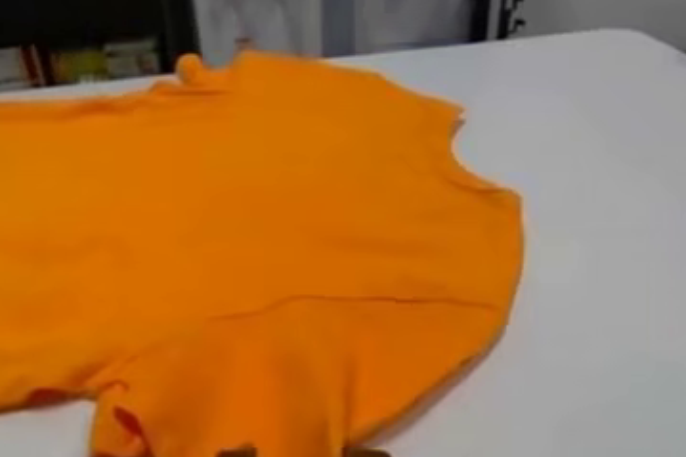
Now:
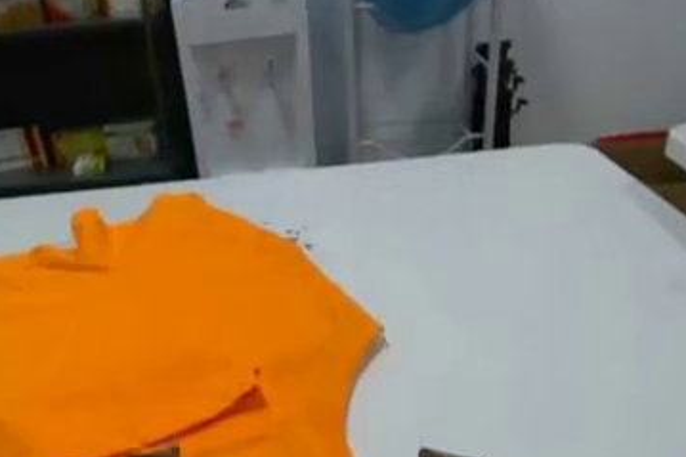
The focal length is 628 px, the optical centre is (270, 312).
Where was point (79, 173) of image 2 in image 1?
hidden
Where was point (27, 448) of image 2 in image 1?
[228, 248]
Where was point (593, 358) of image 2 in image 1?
[684, 176]
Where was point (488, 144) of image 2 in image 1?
hidden
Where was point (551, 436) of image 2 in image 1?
[665, 225]
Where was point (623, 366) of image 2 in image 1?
out of view
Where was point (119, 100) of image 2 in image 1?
[118, 19]
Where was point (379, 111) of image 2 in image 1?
[379, 33]
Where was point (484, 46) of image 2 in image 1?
out of view
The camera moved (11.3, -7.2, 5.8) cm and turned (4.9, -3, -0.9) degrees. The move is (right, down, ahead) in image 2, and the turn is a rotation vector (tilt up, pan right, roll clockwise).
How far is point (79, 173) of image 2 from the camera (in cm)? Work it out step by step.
Match in image 1: hidden, so can't triangulate
Depth by eye ≈ 168.4 cm
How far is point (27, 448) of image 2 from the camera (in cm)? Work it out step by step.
Match in image 1: (228, 248)
Lens distortion: small
Corrected for the turn = (228, 248) rotated by (-4.9, 3, 0.9) degrees = (262, 302)
Shift in x = 262 - 27 = 235 px
Pixels from centre = 262 - 270 = -8 px
Depth = (focal length × move right - pixels from centre × move ahead) / shift = (628 × 11.3 - (-8) × 5.8) / 235 = (7096.4 - (-46.4)) / 235 = 7142.8 / 235 = 30.4 cm
